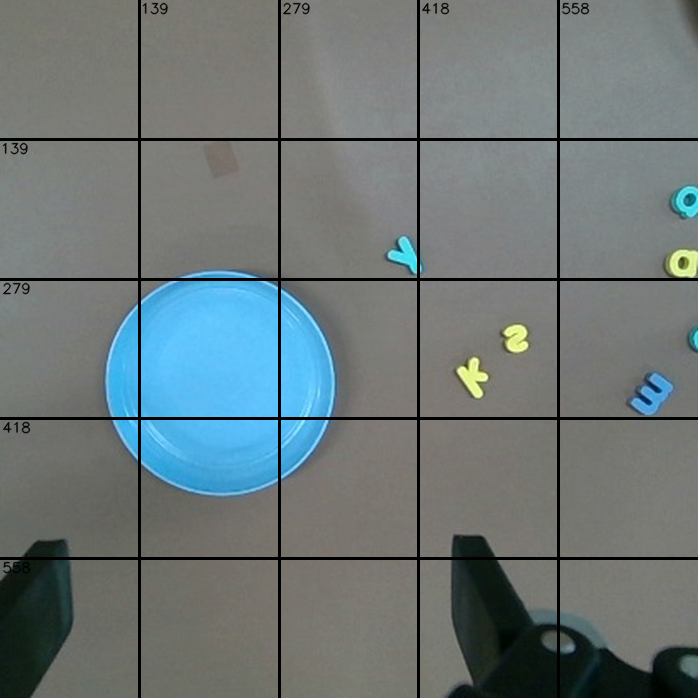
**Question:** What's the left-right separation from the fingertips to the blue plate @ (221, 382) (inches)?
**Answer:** Compared with the fingertips, the blue plate @ (221, 382) sits off to the side by 2.6 in left.

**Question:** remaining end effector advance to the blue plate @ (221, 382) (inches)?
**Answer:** Projected onto the approach axis, the distance from the fingertips to the blue plate @ (221, 382) comes to 16.2 in.

